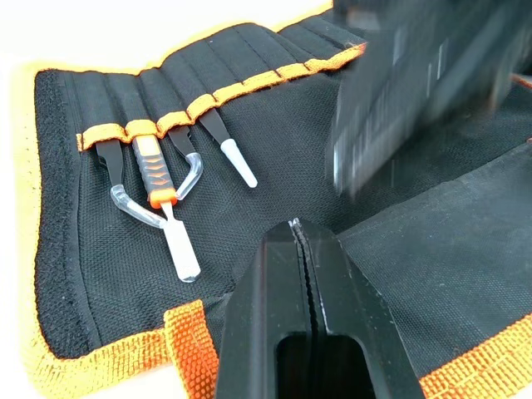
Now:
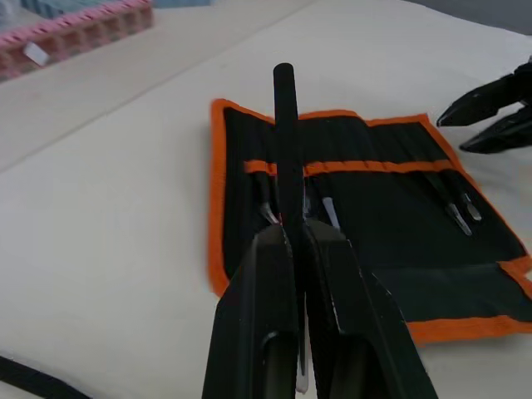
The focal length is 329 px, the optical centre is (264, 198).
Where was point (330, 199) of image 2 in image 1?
[232, 141]
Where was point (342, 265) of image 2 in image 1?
on the gripper
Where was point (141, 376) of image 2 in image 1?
out of view
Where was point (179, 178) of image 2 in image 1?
out of view
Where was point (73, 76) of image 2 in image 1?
out of view
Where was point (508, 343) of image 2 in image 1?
out of view
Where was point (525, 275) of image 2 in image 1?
out of view
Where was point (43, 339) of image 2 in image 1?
out of view
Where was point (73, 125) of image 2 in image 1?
out of view
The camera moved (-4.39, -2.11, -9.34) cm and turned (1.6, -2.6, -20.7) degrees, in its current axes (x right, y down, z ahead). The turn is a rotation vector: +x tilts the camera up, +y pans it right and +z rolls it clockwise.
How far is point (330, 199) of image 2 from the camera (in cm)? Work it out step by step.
In image 1: (232, 141)
Lens distortion: small
With the camera's turn undone = (232, 141) rotated by (-1.6, 2.6, 20.7) degrees = (267, 145)
Disparity in x = 267 − 330 = -63 px
Pixels from centre = 267 − 264 = 3 px
Depth = (focal length × move right − pixels from centre × move ahead) / disparity = (329 × (-4.39) − 3 × (-9.34)) / (-63) = (-1444.31 − (-28.02)) / (-63) = -1416.29 / (-63) = 22.5 cm
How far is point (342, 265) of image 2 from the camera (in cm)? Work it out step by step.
In image 1: it moves with the camera, so can't triangulate
Depth by eye ≈ 6.9 cm
